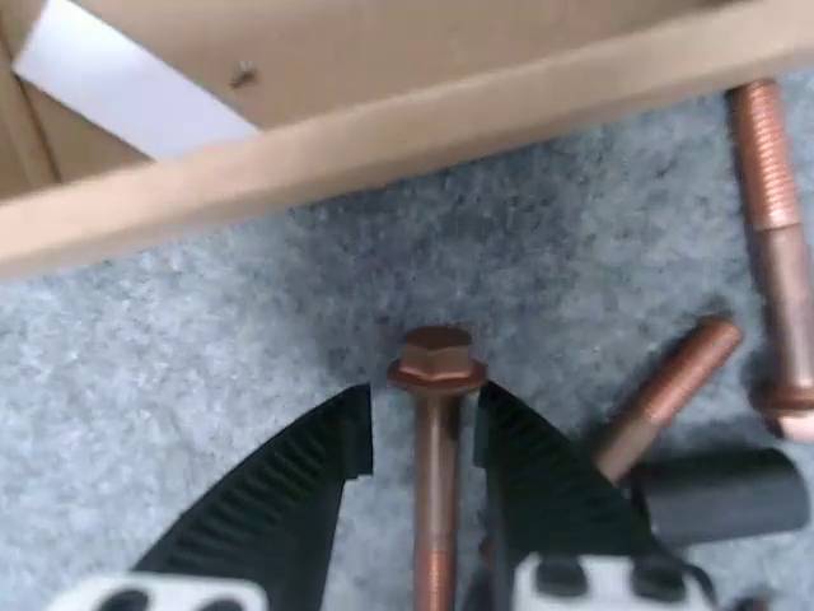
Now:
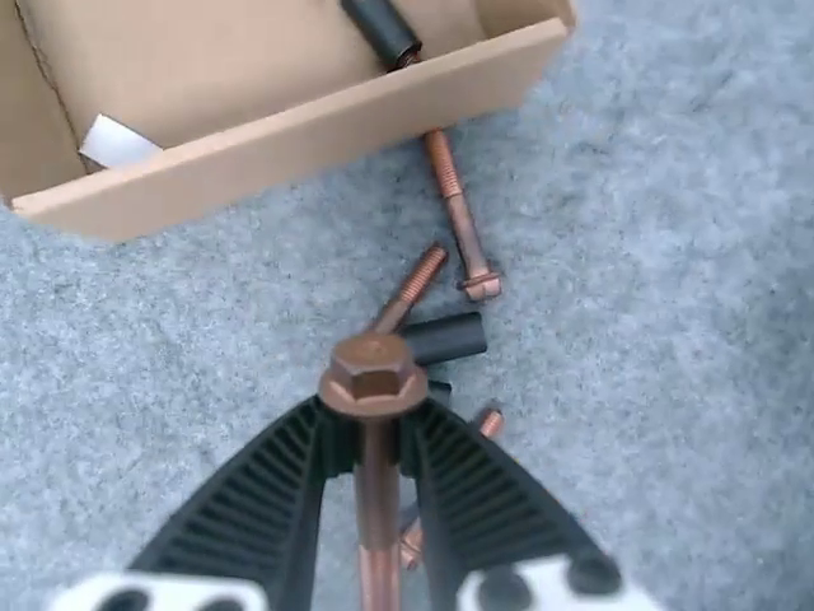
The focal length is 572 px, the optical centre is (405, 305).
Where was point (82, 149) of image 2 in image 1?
[18, 62]
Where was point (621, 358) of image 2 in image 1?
out of view
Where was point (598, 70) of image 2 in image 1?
out of view
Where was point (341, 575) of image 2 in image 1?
out of view
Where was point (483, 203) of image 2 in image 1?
out of view
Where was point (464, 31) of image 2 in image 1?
out of view
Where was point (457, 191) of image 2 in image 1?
[796, 218]
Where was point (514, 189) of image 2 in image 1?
out of view
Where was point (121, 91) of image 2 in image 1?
out of view
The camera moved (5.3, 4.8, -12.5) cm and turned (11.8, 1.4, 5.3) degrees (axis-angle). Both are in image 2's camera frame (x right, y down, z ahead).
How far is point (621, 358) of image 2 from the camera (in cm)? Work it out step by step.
Match in image 1: out of view, so can't triangulate
Estimated depth ≈ 25.7 cm
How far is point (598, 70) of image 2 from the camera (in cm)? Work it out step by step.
Match in image 1: out of view, so can't triangulate
Estimated depth ≈ 25.8 cm
